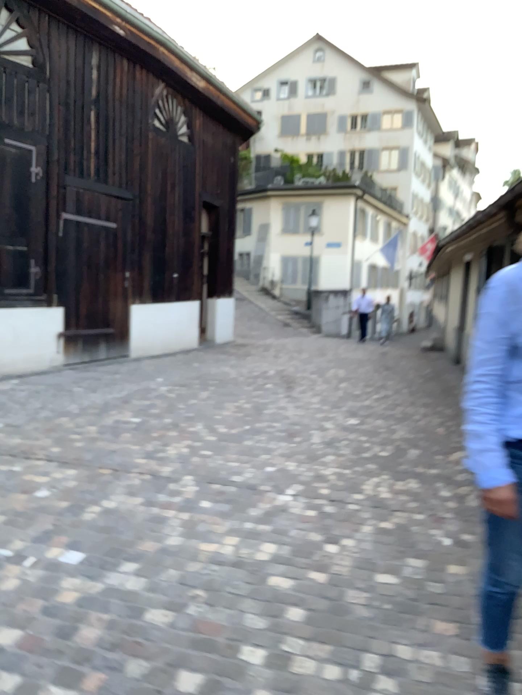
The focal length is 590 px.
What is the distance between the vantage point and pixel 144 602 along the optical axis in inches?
92.5

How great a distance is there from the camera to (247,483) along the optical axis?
12.2 feet

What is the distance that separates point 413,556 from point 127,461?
210cm

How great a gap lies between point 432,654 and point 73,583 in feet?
4.78

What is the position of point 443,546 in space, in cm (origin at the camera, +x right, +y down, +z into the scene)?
(91, 103, 292)

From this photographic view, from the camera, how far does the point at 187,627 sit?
220cm

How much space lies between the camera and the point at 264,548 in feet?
9.31

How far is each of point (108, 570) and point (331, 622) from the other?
3.30 ft

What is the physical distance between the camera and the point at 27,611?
2.27 m

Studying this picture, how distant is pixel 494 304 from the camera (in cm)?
162

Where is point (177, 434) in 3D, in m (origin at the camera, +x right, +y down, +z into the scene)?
(-0.68, 0.78, 4.82)

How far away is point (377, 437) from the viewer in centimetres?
488

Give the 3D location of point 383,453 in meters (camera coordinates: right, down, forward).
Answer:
(0.93, 0.86, 4.43)

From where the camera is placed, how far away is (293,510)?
130 inches

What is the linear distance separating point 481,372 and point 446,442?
337 cm

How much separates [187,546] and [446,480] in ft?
6.17

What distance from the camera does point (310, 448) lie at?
4.53 m

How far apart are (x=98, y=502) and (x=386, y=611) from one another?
1.75 meters
